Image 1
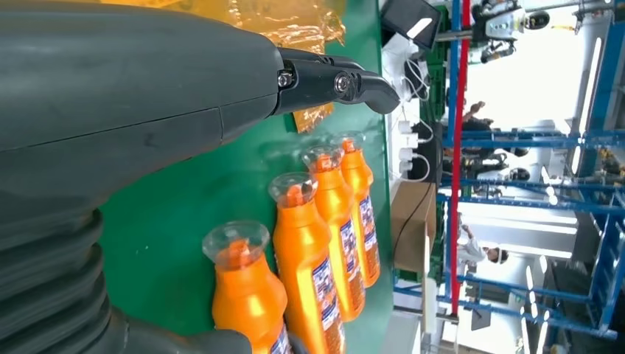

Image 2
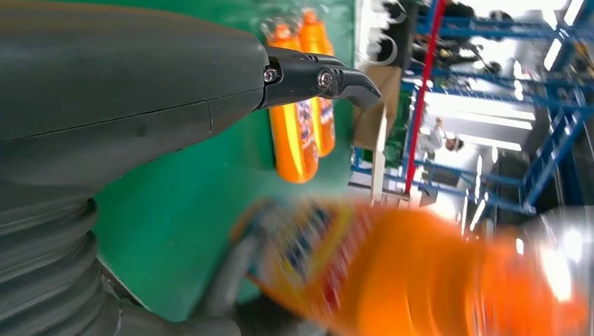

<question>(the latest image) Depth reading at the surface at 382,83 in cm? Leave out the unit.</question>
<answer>87.9</answer>
